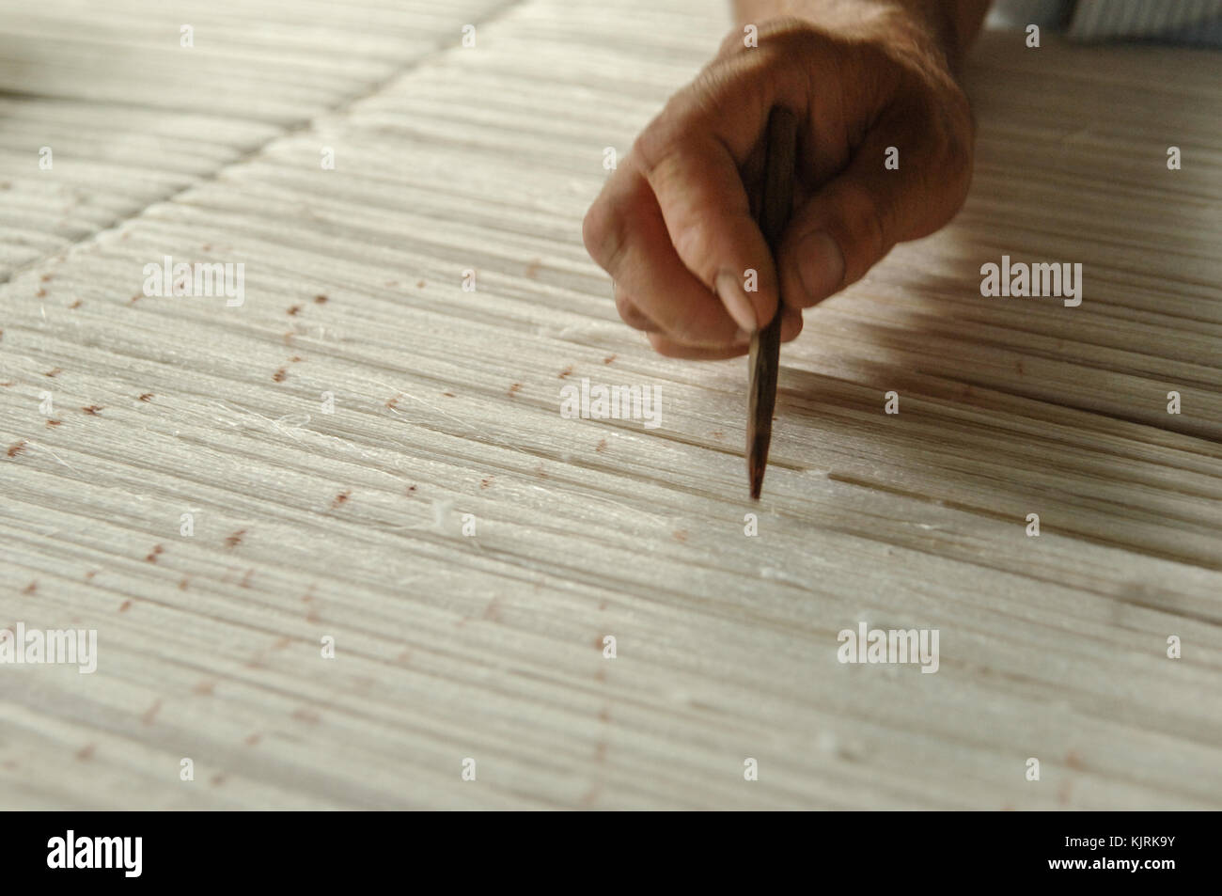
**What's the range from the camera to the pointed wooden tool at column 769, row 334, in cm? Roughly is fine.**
51cm

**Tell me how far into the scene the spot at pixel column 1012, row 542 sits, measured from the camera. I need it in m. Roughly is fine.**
0.49m

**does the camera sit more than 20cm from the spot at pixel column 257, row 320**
yes

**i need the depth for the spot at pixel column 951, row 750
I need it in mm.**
436mm

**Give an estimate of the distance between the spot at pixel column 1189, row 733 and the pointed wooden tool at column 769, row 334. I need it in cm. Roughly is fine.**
16cm

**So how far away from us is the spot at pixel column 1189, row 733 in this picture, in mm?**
441mm

